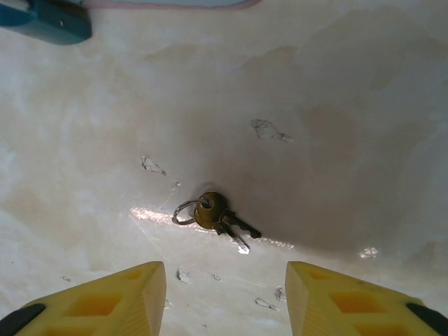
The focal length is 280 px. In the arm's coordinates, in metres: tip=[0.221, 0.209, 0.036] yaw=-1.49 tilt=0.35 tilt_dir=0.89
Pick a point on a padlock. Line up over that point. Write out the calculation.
Padlock: pixel (46, 21)
Spot straight below the gripper: (241, 240)
Offset right in the picture ~ -0.063 m
Offset up in the picture ~ 0.084 m
Picture right, in the arm's axes = (cos(yaw), sin(yaw)) = (cos(-1.49), sin(-1.49)) = (0.081, -0.997)
Picture up, in the arm's axes = (-sin(yaw), cos(yaw)) = (0.997, 0.081)
Move = offset right * picture right + offset up * picture up = -0.063 * (0.081, -0.997) + 0.084 * (0.997, 0.081) = (0.079, 0.070) m
Target = tip + move = (0.221, 0.209) + (0.079, 0.070) = (0.300, 0.279) m
Length of the move = sqrt(0.079**2 + 0.070**2) = 0.106 m
Lined up before moving (within 0.02 m)? 0.106 >= 0.02, so no
